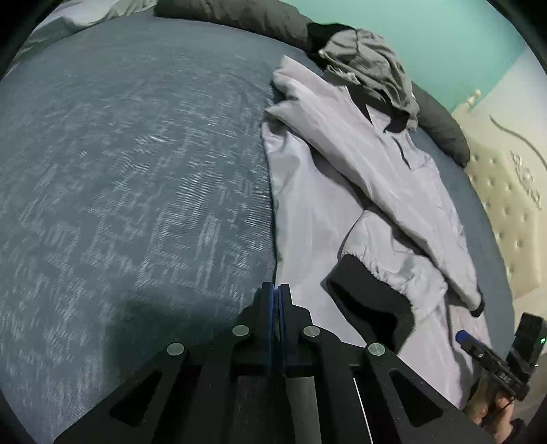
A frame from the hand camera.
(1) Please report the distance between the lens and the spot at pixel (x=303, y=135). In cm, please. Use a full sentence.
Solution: The range from the camera to the spot at pixel (x=303, y=135) is 18.0 centimetres.
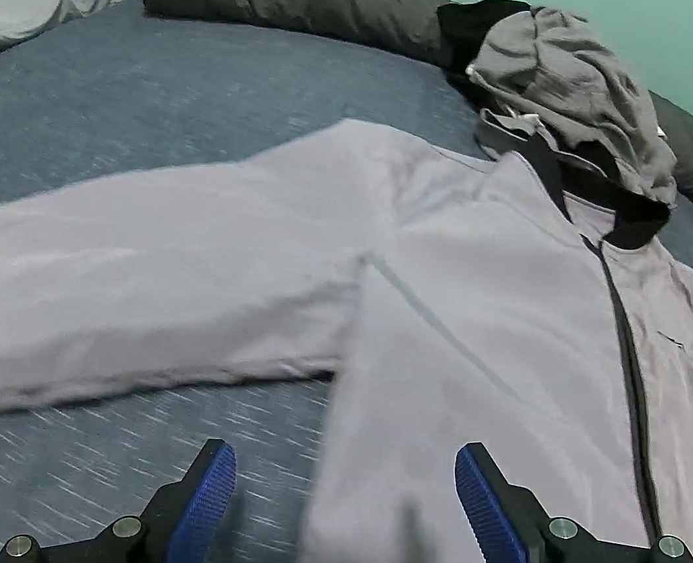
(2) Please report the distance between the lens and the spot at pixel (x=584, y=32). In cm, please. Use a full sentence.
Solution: The range from the camera to the spot at pixel (x=584, y=32) is 45.5 centimetres.
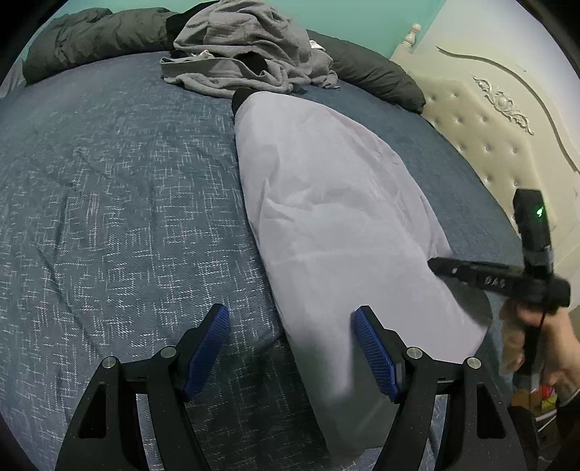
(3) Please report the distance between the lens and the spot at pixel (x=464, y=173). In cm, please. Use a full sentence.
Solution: The range from the camera to the spot at pixel (x=464, y=173) is 60.9 centimetres.
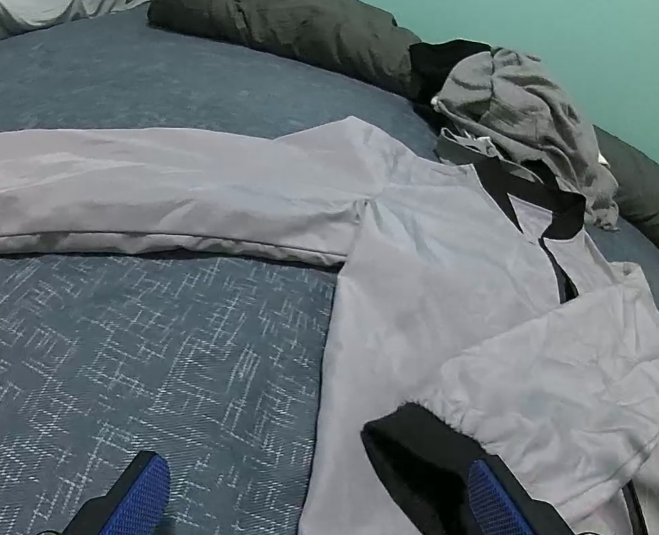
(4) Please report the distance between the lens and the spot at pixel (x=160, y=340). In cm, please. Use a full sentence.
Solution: The range from the camera to the spot at pixel (x=160, y=340) is 18.7 centimetres.
